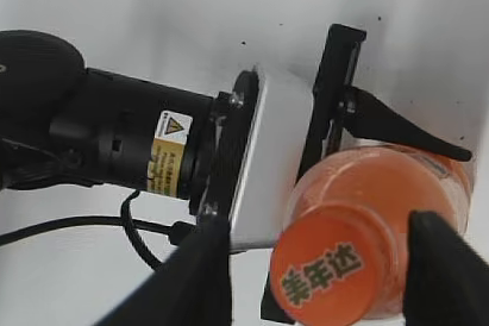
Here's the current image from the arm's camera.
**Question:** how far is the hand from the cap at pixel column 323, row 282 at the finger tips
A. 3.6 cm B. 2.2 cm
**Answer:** B.

